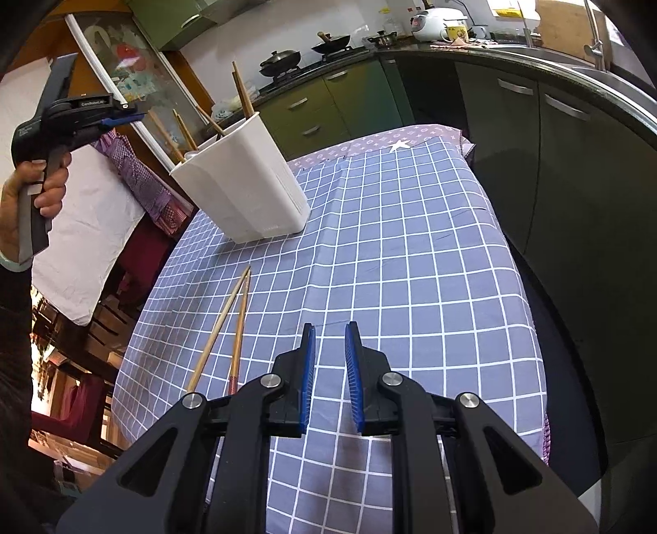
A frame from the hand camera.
Query: Tell me how far into the scene the surface at column 330, row 291 sits, measured from the camera. In millimetres, please.
Result: 251 millimetres
Query: How far is the surface at column 310, row 63 from where the picture was taken in millimetres?
Result: 1532 millimetres
Query: Estimate the camera's range to the surface at column 393, row 287. In millimetres, please.
Result: 223 millimetres
